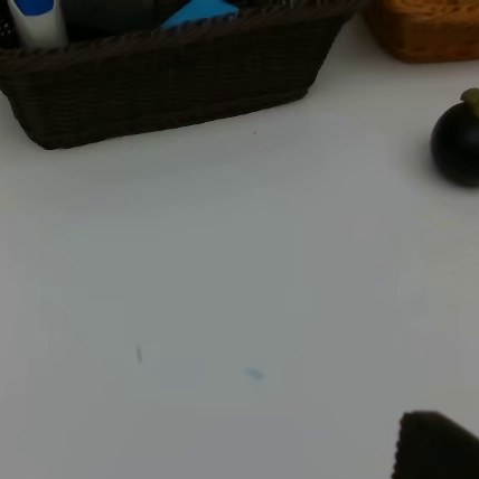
- gripper-frame up/down to the bottle at (34, 25) (inches; positive means down): -2
- sideways alignment to the dark basket at (88, 92) (inches; count right as positive): -2
- the mangosteen at (475, 137) left/right of gripper: right
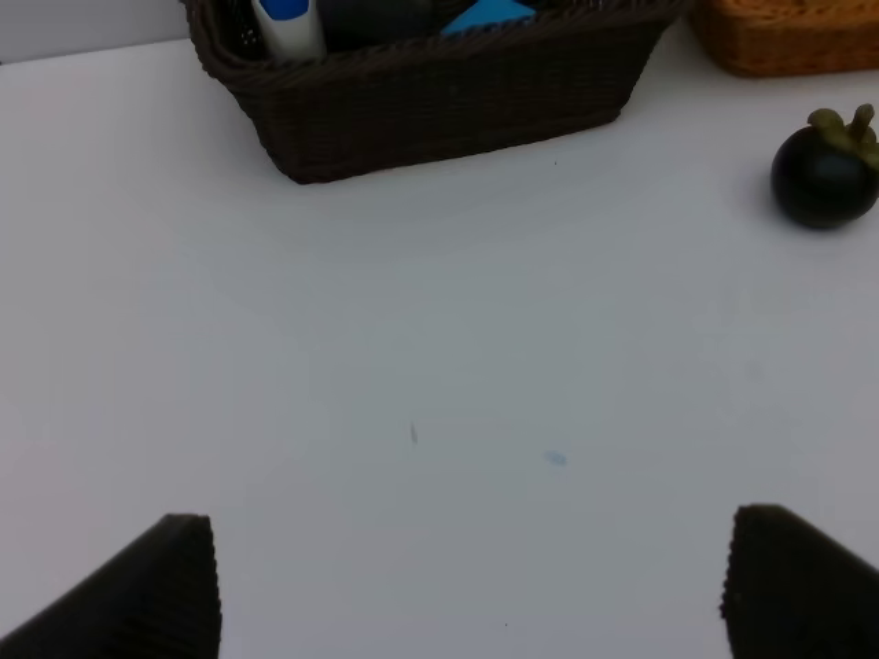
- gripper-frame up/down to the dark basket at (554, 74) (inches; count down as positive): -1
- sideways alignment to the bottle at (297, 41) (inches; count right as positive): -4
- the dark basket at (554, 74) left/right of gripper: right
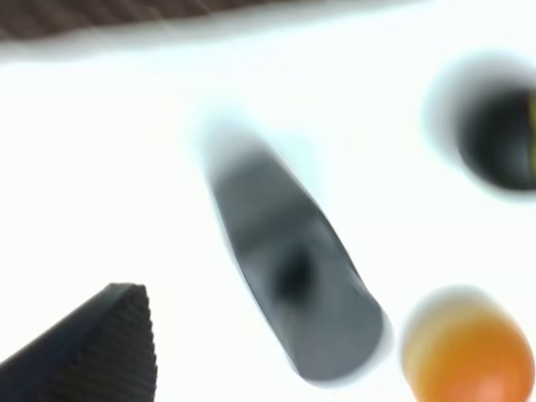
- the mangosteen at (522, 139) left/right of gripper: right
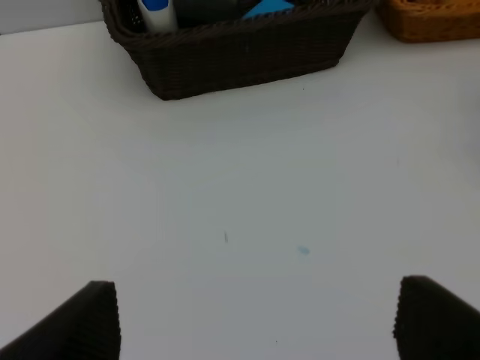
- the brown basket at (185, 63) left/right of gripper: left
